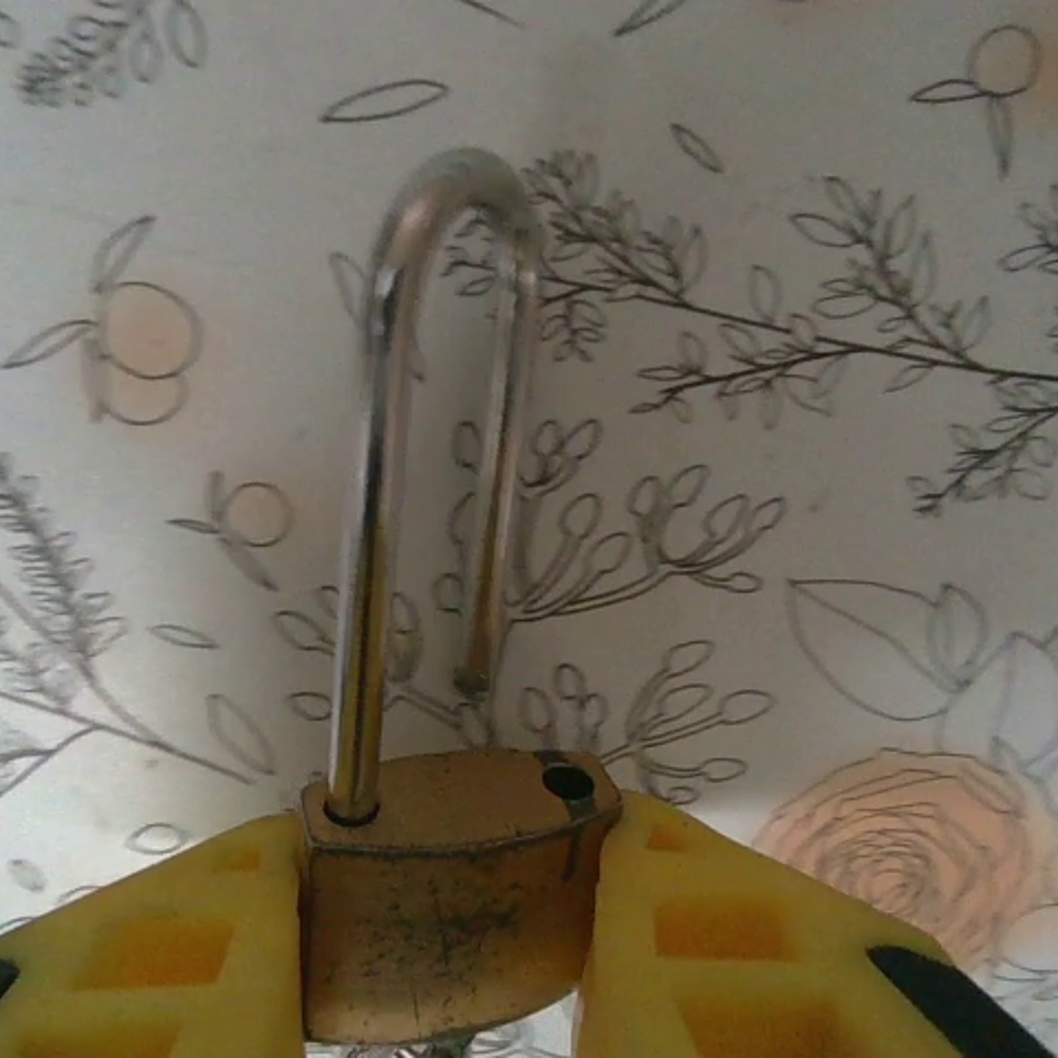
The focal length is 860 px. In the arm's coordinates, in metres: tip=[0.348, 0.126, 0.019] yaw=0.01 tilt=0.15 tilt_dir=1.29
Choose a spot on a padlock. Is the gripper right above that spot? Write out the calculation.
Padlock: pixel (452, 891)
Where the gripper would land: (436, 856)
Gap right in the picture ≈ 0.001 m
Gap up in the picture ≈ 0.007 m, ignoring height (the point only appears below the landing spot because of the viewpoint)
Picture right, in the arm's axes = (cos(yaw), sin(yaw)) = (cos(0.01), sin(0.01)) = (1.000, 0.010)
Picture up, in the arm's axes = (-sin(yaw), cos(yaw)) = (-0.010, 1.000)
Move = gap right × picture right + gap up × picture up = 0.001 × (1.000, 0.010) + 0.007 × (-0.010, 1.000) = (0.001, 0.007) m
Goal = tip + move = (0.348, 0.126) + (0.001, 0.007) = (0.349, 0.133) m
Distance to move = √(0.001² + 0.007²) = 0.007 m
Lined up (within 0.02 m)? 0.007 < 0.02, so yes
